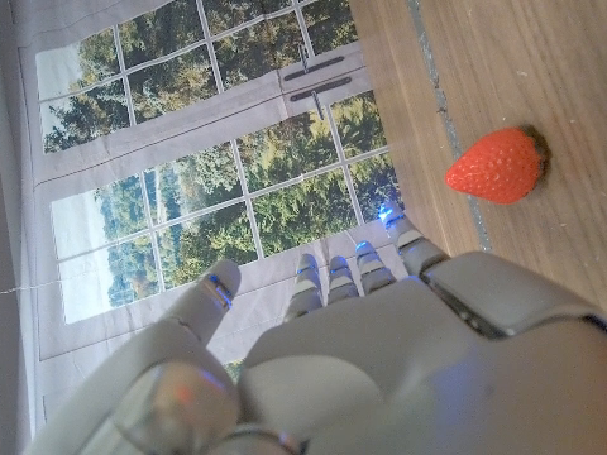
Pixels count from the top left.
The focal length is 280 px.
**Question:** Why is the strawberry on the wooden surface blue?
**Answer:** It isn't blue; it's red.

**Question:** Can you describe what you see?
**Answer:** I see my grey robotic hand reaching over a wooden surface with a red strawberry on it, next to a backdrop printed with windows and green trees.

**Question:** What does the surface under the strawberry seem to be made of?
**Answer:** It seems to be made of wood.

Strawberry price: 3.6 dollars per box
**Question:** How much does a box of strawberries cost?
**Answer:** 3.6 dollars

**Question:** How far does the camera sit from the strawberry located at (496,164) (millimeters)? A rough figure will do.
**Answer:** 148 mm

